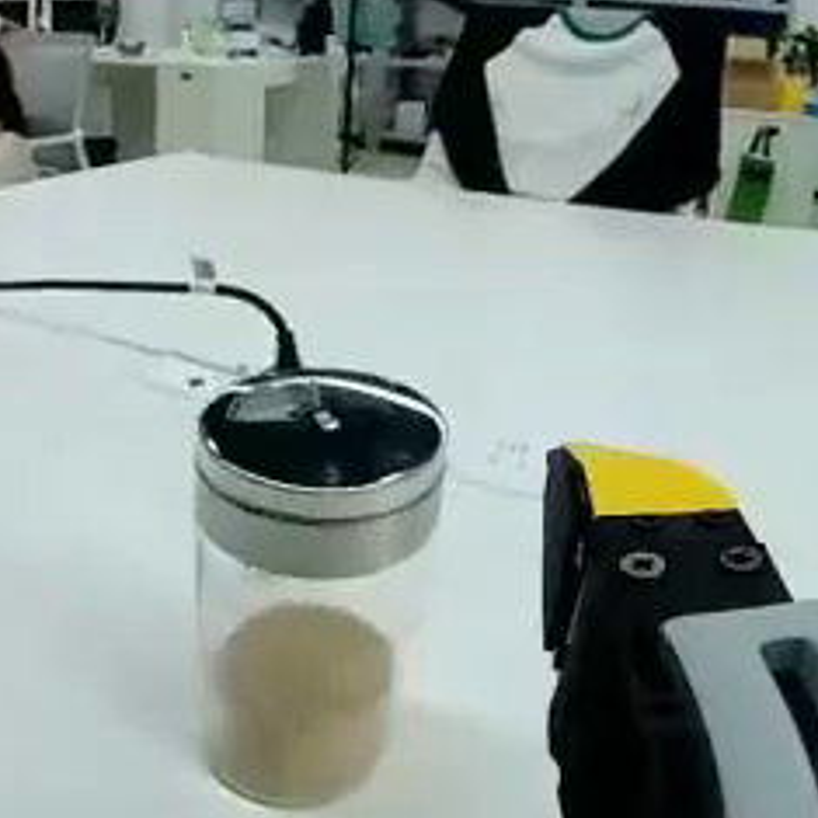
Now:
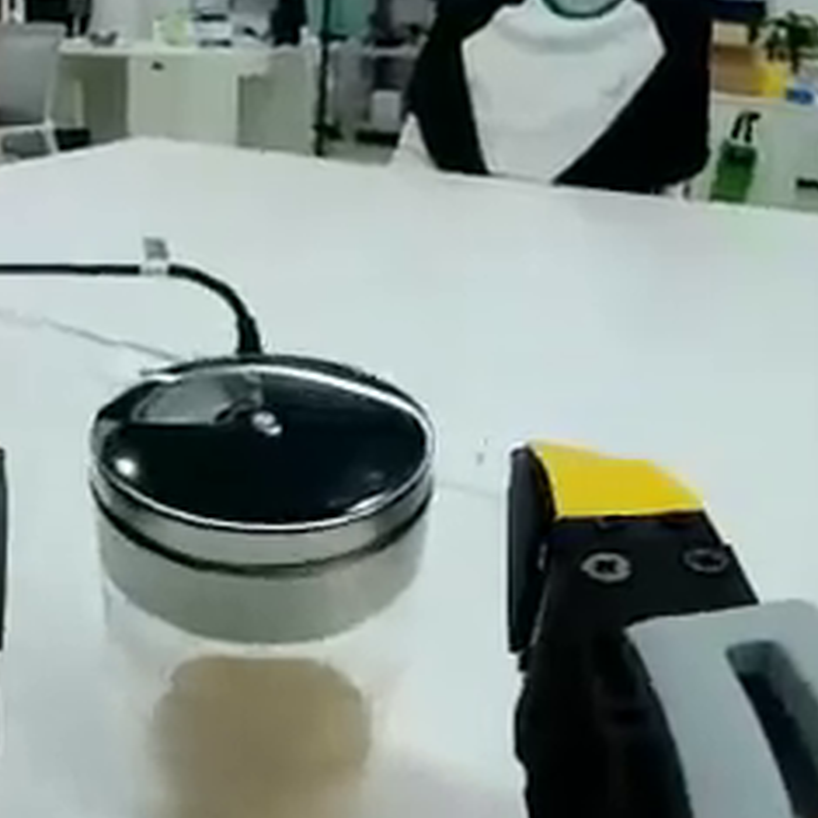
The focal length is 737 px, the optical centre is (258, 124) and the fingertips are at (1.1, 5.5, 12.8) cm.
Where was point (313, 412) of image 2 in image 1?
[357, 411]
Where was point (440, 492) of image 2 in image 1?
[453, 482]
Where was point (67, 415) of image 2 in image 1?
[121, 422]
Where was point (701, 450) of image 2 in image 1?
[717, 451]
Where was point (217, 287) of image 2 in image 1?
[261, 305]
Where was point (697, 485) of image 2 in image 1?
[730, 485]
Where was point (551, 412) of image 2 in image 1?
[567, 417]
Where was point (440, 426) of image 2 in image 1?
[452, 423]
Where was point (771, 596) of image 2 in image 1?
[805, 594]
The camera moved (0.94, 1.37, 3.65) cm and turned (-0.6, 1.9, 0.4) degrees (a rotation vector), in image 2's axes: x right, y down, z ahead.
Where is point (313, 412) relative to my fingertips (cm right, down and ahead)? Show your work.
Same point in image 1: (357, 411)
Lens distortion: too large to triangulate
Depth by eye: about 11.0 cm
Right of the camera: about 0.9 cm
Down from the camera: about 4.6 cm
From the fingertips = (right, down, depth) - fingertips = (0.9, 4.6, 11.0) - (1.1, 5.5, 12.8) = (-0.2, -0.9, -1.8) cm
Between the fingers? yes
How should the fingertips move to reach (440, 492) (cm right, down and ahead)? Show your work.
Same point in image 1: (453, 482)
Lens distortion: too large to triangulate
Depth by eye: about 26.4 cm
Right of the camera: about 7.3 cm
Down from the camera: about 14.9 cm
From the fingertips = (right, down, depth) - fingertips = (7.3, 14.9, 26.4) - (1.1, 5.5, 12.8) = (6.2, 9.4, 13.6) cm
Between the fingers? no
